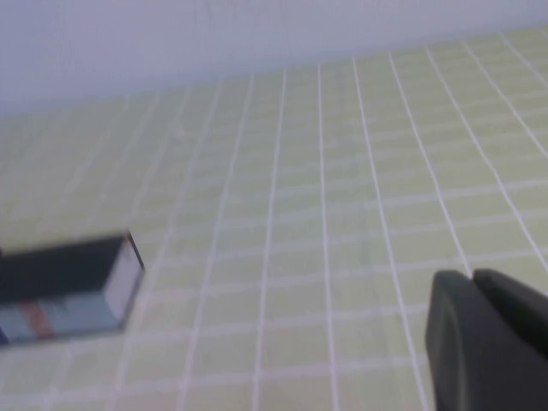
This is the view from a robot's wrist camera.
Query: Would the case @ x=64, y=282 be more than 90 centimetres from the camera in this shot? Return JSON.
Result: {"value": false}
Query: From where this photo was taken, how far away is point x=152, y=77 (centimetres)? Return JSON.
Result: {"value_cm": 79.1}
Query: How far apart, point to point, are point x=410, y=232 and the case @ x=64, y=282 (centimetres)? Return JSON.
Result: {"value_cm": 27.1}
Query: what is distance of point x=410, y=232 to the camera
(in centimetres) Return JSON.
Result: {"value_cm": 42.2}
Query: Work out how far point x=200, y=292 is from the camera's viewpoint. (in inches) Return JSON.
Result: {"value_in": 16.2}
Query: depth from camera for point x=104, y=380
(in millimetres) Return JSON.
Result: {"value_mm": 356}
